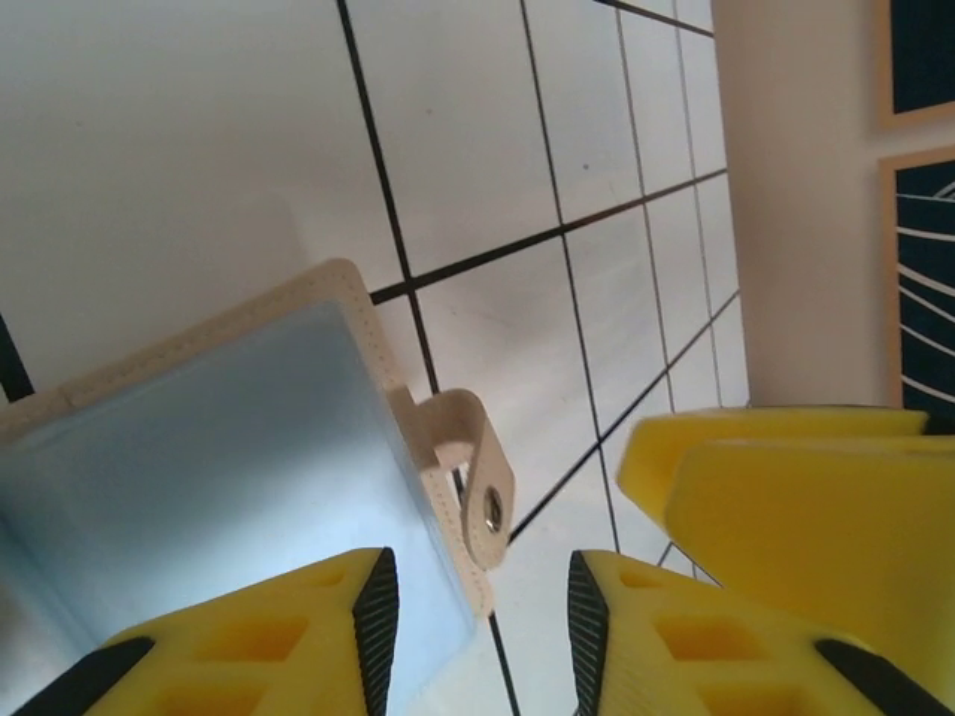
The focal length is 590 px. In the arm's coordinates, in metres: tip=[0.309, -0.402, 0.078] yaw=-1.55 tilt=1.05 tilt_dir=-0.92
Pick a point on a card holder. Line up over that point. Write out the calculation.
Card holder: at (208, 463)
Spot straight below the gripper: (483, 576)
Error right in the image ≈ -0.013 m
Error up in the image ≈ 0.015 m
Image right, in the arm's axes = (cos(yaw), sin(yaw)) = (cos(-1.55), sin(-1.55)) = (0.021, -1.000)
Image up, in the arm's axes = (-sin(yaw), cos(yaw)) = (1.000, 0.021)
Move = error right × image right + error up × image up = -0.013 × (0.021, -1.000) + 0.015 × (1.000, 0.021) = (0.015, 0.013) m
Goal = tip + move = (0.309, -0.402) + (0.015, 0.013) = (0.324, -0.389) m
Length of the move = √(0.015² + 0.013²) = 0.01985 m
Already lined up (within 0.02 m)? 0.01985 < 0.02, so yes
